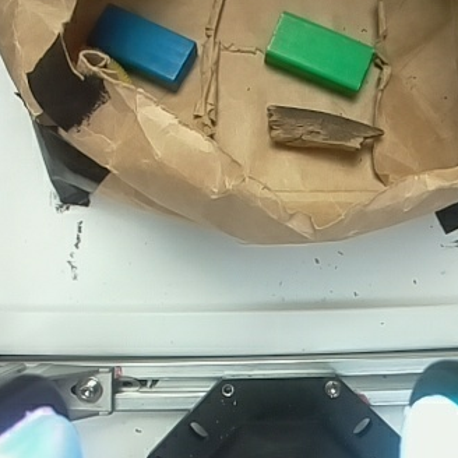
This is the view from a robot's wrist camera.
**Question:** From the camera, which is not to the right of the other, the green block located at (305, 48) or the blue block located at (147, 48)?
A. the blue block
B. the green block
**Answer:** A.

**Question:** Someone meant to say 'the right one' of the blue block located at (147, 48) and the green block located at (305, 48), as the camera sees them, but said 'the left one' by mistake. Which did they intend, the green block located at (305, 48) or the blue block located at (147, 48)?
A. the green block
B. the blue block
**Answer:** A.

